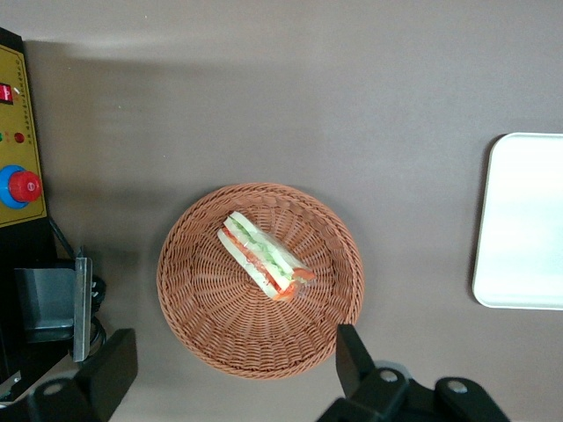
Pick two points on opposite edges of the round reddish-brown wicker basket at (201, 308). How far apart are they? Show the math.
Physical size ≈ 29.1 cm
Opposite edges: (201, 358), (320, 201)
Size in pixels = √((320 − 201)² + (358 − 201)²) = 197 px
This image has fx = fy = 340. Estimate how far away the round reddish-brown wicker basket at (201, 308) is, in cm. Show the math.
Depth = focal length × physical size / size in pixels = 340 × 29.1 / 197 = 50.2 cm
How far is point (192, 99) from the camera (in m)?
0.492
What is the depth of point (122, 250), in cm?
53.3
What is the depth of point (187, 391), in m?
0.574
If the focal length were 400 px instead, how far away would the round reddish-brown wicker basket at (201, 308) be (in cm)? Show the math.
Depth = focal length × physical size / size in pixels = 400 × 29.1 / 197 = 59.1 cm
